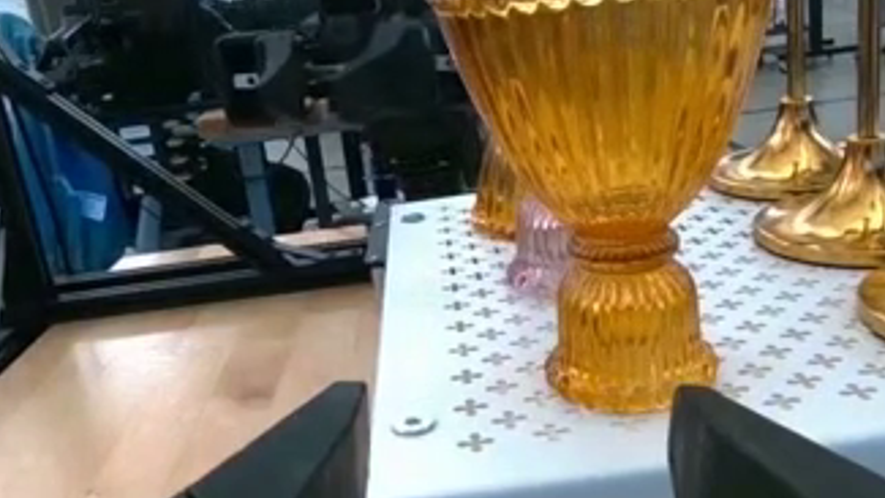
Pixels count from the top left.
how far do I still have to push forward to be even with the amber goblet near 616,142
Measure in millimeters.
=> Around 70 mm
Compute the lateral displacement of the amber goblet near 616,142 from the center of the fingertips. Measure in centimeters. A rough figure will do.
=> Right 2 cm
